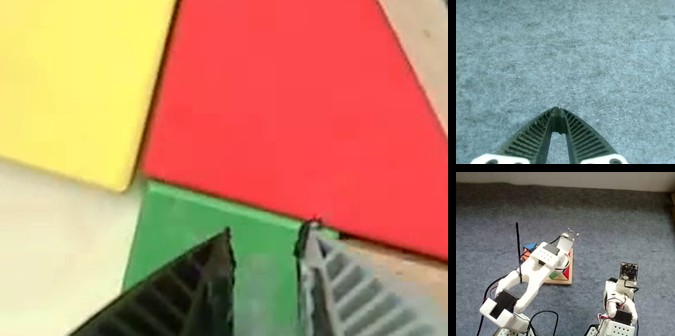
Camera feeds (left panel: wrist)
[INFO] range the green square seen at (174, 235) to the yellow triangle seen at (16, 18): 4.6 centimeters
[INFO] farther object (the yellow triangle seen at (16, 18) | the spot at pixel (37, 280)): The spot at pixel (37, 280)
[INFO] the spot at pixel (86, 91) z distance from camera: 13.6 centimeters
